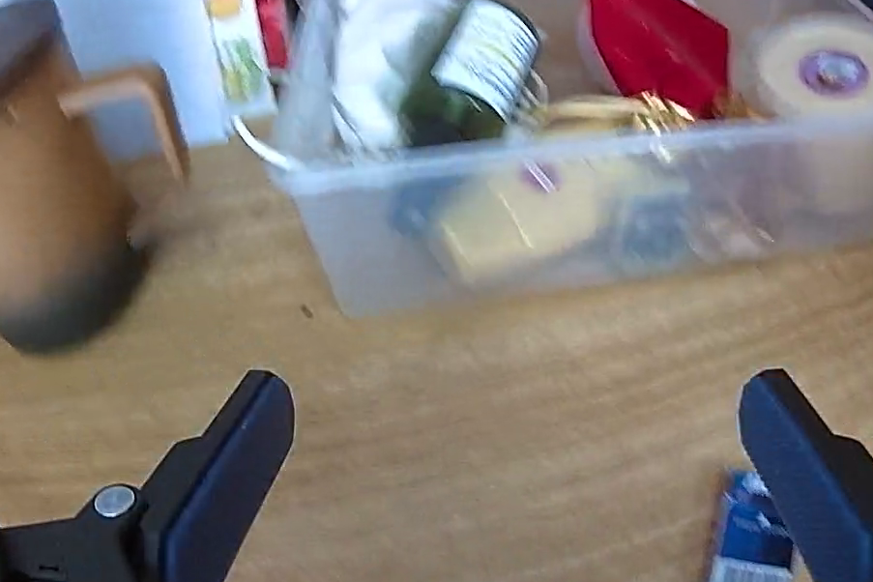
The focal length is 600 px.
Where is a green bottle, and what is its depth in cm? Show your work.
Position in the image: (467, 97)
Endpoints: (434, 59), (514, 110)
Span in the image = √((514 − 434)² + (110 − 59)²) = 95 px
True span ≈ 3.3 cm
Depth = focal length × true span ÷ span in the image = 600 × 3.3 ÷ 95 = 20.8 cm
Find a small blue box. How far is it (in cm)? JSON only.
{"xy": [751, 546], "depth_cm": 14.5}
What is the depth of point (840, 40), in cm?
21.5
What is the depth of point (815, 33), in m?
0.221
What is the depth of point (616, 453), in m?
0.175
